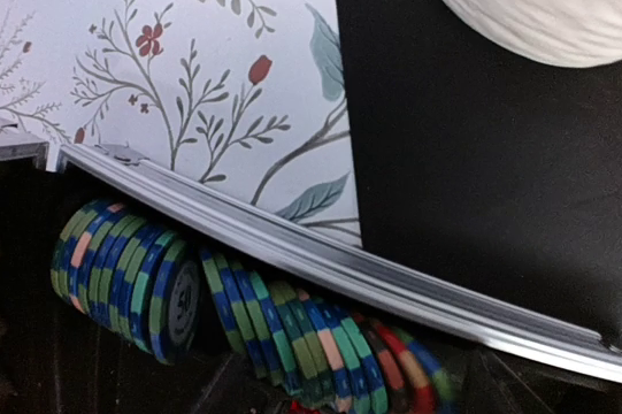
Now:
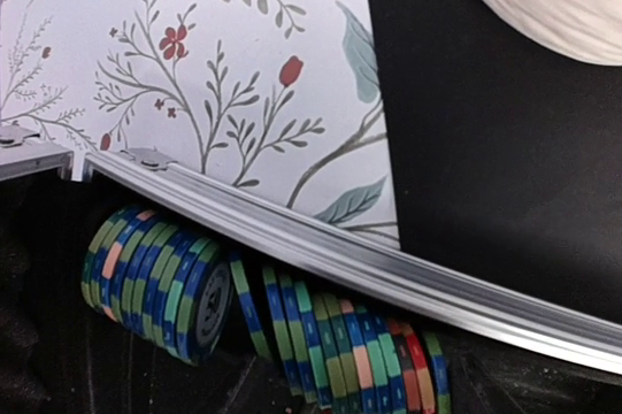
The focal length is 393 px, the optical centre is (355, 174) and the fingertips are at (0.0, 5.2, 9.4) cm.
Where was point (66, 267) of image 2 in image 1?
[36, 255]
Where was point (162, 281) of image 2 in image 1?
[128, 271]
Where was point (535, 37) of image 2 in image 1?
[494, 38]
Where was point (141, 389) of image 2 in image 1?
[108, 387]
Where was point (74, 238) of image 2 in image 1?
[45, 227]
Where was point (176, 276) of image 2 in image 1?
[142, 267]
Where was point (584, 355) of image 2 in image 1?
[547, 353]
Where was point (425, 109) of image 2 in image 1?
[388, 108]
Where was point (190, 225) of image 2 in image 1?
[158, 218]
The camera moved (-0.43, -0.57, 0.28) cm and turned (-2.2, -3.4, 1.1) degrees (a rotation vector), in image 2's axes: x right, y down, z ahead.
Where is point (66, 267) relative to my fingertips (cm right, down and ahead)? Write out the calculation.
Match in image 1: (36, 255)
Lens distortion: large, but it mostly cancels out here
With the camera's turn undone = (36, 255) rotated by (2.2, 3.4, -1.1) degrees = (76, 242)
Shift in y = 242 − 267 = -25 px
Pixels from centre = 242 − 174 = 68 px
Depth = (focal length × move down − pixels from centre × move ahead) / shift = (393 × (-0.57) − 68 × 0.28) / (-25) = (-224.01 − 19.04) / (-25) = -243.05 / (-25) = 9.7 cm
Right of the camera ≈ -9.0 cm
Down from the camera ≈ 2.9 cm
From the fingertips = (right, down, depth) − fingertips = (-9.0, 2.9, 9.7) − (0.0, 5.2, 9.4) = (-9.0, -2.3, 0.3) cm
Would closing now pinch that exact spot? no
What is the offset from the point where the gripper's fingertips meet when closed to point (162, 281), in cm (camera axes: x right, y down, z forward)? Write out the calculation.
Match in image 1: (128, 271)
Lens distortion: large, but it mostly cancels out here
With the camera's turn undone = (128, 271) rotated by (2.2, 3.4, -1.1) degrees = (162, 256)
Shift in y = 256 − 281 = -25 px
Pixels from centre = 256 − 174 = 82 px
Depth = (focal length × move down − pixels from centre × move ahead) / shift = (393 × (-0.57) − 82 × 0.28) / (-25) = (-224.01 − 22.96) / (-25) = -246.97 / (-25) = 9.9 cm
Right of the camera ≈ -5.4 cm
Down from the camera ≈ 3.0 cm
From the fingertips = (right, down, depth) − fingertips = (-5.4, 3.0, 9.9) − (0.0, 5.2, 9.4) = (-5.4, -2.2, 0.5) cm
Would closing now pinch that exact spot? no
